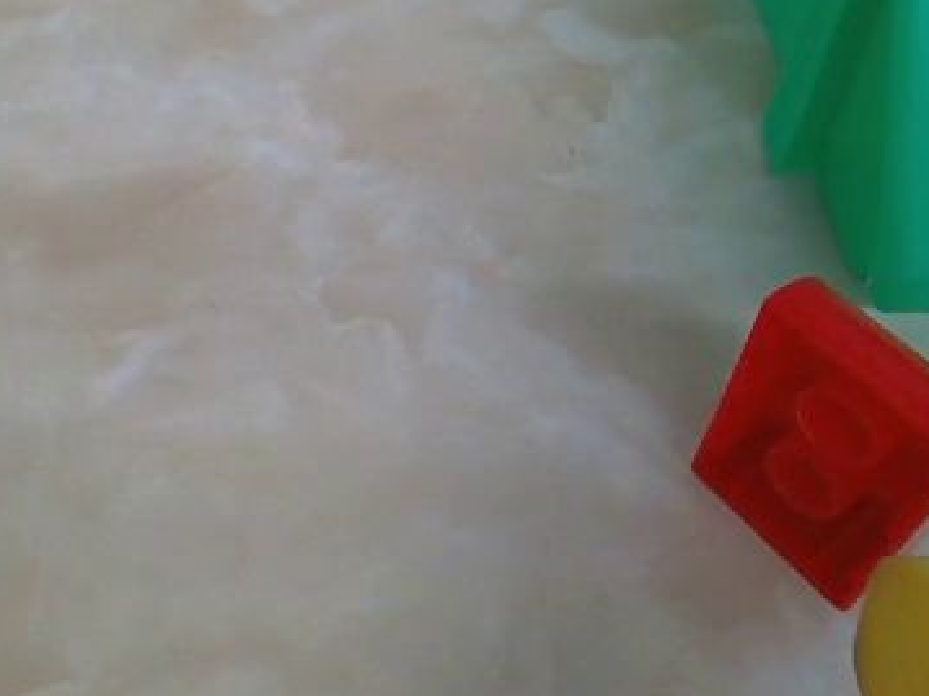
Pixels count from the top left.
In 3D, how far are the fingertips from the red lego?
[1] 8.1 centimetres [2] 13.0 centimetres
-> [1]
